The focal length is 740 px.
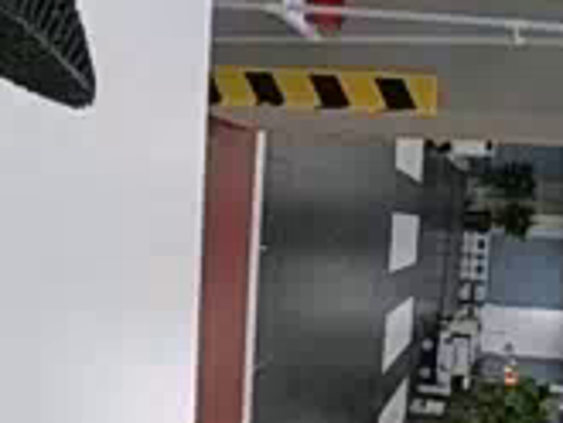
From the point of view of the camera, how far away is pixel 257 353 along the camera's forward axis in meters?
3.356

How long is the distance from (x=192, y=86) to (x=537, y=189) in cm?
988.0

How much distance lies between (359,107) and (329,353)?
276.1cm

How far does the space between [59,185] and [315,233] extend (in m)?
3.798

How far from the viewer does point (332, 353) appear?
4684 mm

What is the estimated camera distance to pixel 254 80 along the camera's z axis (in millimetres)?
2199

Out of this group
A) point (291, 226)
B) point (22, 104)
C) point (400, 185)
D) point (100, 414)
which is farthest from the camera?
point (400, 185)

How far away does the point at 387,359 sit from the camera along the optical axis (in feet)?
22.103

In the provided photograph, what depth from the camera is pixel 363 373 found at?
18.779 ft

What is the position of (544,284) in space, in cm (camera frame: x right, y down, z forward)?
(359.5, 99.3, 970.2)

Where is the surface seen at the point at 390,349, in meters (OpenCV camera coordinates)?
(1.058, 1.331, 6.973)

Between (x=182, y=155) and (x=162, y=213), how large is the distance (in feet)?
0.150

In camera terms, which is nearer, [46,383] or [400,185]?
[46,383]

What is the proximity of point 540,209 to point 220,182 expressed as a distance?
787.4 cm

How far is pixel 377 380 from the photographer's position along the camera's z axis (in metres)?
6.307

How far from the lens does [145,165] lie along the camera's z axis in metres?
0.455

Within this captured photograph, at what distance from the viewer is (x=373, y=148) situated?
218.06 inches

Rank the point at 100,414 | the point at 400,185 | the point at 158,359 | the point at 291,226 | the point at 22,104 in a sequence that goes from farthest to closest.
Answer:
the point at 400,185 → the point at 291,226 → the point at 158,359 → the point at 100,414 → the point at 22,104

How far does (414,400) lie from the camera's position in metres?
8.970

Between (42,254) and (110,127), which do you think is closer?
(42,254)

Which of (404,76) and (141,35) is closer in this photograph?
(141,35)

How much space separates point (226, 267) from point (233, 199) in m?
0.265

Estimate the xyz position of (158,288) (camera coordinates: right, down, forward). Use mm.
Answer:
(-75, 49, 476)
